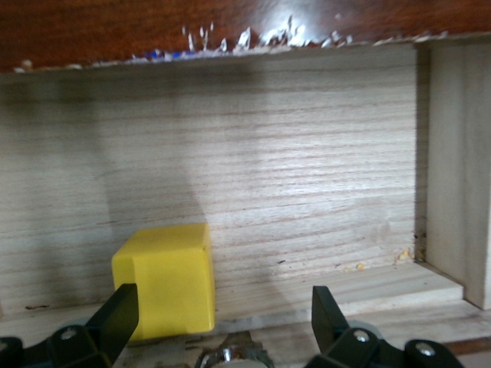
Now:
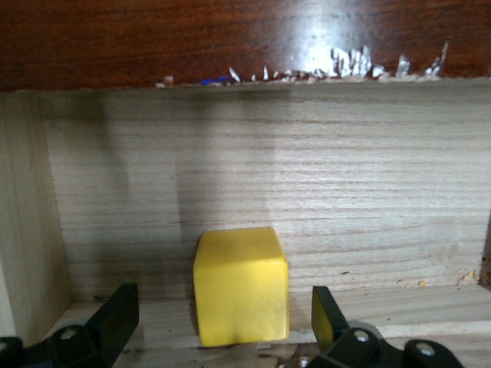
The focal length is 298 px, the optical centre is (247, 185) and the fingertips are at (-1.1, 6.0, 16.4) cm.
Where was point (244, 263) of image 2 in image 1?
[162, 253]
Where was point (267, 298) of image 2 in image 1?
[188, 288]
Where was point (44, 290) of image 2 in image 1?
out of view
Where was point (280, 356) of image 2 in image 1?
[208, 347]
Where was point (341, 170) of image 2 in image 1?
[263, 159]
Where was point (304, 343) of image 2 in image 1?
[234, 333]
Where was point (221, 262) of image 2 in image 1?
[139, 254]
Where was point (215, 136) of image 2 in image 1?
[136, 135]
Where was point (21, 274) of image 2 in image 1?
out of view
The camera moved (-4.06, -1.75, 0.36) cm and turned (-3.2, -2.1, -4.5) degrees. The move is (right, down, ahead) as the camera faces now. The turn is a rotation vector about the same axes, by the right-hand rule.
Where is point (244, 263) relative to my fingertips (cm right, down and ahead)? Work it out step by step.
Same point in image 1: (162, 253)
Lens distortion: small
Corrected for the turn = (162, 253) rotated by (3.2, 2.1, 4.5) degrees = (170, 229)
Parallax in x = 170 - 244 = -74 px
Pixels from centre = 170 - 247 = -77 px
Depth = (focal length * move right - pixels from centre * move ahead) / parallax = (298 * (-4.06) - (-77) * 0.36) / (-74) = (-1209.88 - (-27.72)) / (-74) = -1182.16 / (-74) = 16.0 cm
Right of the camera = (x - centre x) * depth / focal length = (244 - 247) * 16.0 / 298 = -0.2 cm
Down from the camera = (y - centre y) * depth / focal length = (263 - 185) * 16.0 / 298 = 4.2 cm
From the fingertips = (right, down, depth) - fingertips = (-0.2, 4.2, 16.0) - (-1.1, 6.0, 16.4) = (0.9, -1.8, -0.4) cm
Between the fingers? no
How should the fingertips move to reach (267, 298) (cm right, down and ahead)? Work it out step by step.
Same point in image 1: (188, 288)
Lens distortion: small
Corrected for the turn = (188, 288) rotated by (3.2, 2.1, 4.5) degrees = (193, 265)
Parallax in x = 193 - 267 = -74 px
Pixels from centre = 193 - 247 = -54 px
Depth = (focal length * move right - pixels from centre * move ahead) / parallax = (298 * (-4.06) - (-54) * 0.36) / (-74) = (-1209.88 - (-19.44)) / (-74) = -1190.44 / (-74) = 16.1 cm
Right of the camera = (x - centre x) * depth / focal length = (267 - 247) * 16.1 / 298 = 1.1 cm
Down from the camera = (y - centre y) * depth / focal length = (298 - 185) * 16.1 / 298 = 6.1 cm
From the fingertips = (right, down, depth) - fingertips = (1.1, 6.1, 16.1) - (-1.1, 6.0, 16.4) = (2.2, 0.1, -0.3) cm
Between the fingers? maybe
